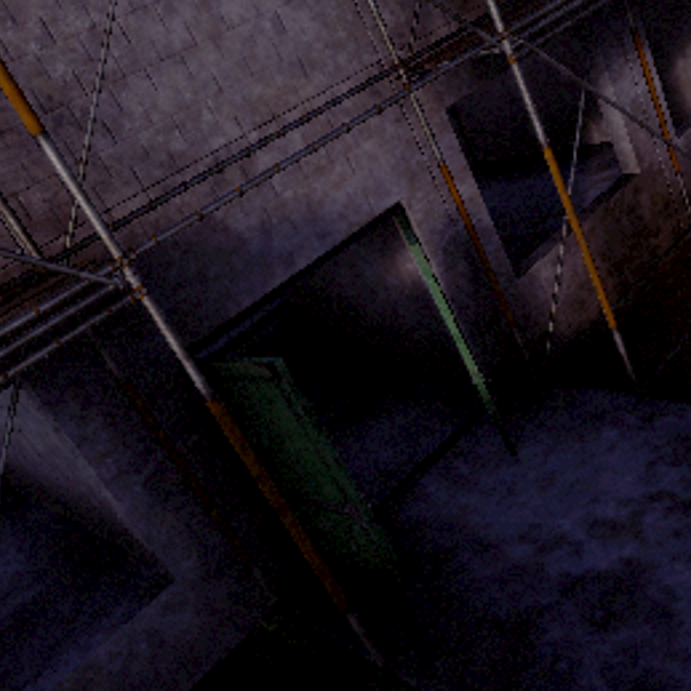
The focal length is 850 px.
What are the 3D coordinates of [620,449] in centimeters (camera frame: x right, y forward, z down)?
(284, 838, 107)

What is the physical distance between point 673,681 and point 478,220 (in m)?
5.54

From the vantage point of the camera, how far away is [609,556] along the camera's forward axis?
726cm

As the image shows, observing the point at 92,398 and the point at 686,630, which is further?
the point at 92,398

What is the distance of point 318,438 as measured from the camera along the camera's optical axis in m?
7.12

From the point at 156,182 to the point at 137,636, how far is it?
12.7 ft

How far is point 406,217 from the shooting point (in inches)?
363

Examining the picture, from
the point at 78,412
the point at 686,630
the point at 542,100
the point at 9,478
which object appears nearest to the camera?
the point at 686,630

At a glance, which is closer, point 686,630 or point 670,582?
point 686,630

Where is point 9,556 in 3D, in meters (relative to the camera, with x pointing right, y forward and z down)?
(-4.47, 12.77, 2.91)

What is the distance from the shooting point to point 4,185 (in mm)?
7014

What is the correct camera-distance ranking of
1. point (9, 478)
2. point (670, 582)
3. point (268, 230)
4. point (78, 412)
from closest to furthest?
point (670, 582) → point (78, 412) → point (268, 230) → point (9, 478)

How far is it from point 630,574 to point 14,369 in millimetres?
4941

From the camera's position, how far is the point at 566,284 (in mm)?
10685

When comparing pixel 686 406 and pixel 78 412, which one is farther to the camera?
pixel 686 406

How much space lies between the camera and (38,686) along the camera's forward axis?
749 centimetres

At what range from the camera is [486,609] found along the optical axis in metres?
7.39

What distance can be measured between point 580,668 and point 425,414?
4520 mm

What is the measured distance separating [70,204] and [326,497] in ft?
10.5

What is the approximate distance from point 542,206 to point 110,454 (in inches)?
400

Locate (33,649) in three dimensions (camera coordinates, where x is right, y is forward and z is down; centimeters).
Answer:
(-333, 1022, 337)

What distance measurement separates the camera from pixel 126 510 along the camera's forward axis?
25.1 ft

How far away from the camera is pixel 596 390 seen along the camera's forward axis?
940 cm
